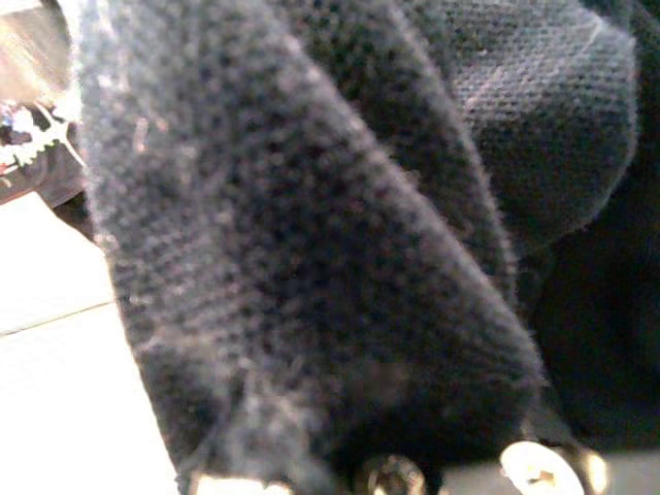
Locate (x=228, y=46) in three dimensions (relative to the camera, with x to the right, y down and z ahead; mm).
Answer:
(-16, -30, 64)

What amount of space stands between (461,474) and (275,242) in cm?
4.6

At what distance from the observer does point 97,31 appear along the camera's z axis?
0.071m

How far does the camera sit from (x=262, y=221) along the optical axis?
6.8 cm

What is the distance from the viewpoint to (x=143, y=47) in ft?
0.223

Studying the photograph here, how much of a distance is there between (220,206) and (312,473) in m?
0.052

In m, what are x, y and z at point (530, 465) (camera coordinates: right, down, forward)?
(0.031, 0.034, 0.064)

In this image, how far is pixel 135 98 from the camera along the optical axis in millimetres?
70

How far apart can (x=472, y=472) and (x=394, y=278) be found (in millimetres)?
32

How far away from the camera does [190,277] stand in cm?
7.6

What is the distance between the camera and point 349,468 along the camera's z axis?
0.084m

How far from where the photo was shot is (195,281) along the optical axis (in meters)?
0.075

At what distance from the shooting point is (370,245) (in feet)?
0.225

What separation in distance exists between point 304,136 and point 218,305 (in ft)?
0.109

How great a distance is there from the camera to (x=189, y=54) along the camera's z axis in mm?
65

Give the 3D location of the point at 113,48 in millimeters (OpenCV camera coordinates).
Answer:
(-37, -33, 71)

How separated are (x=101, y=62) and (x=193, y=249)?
3.6cm

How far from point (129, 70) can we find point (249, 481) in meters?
0.075
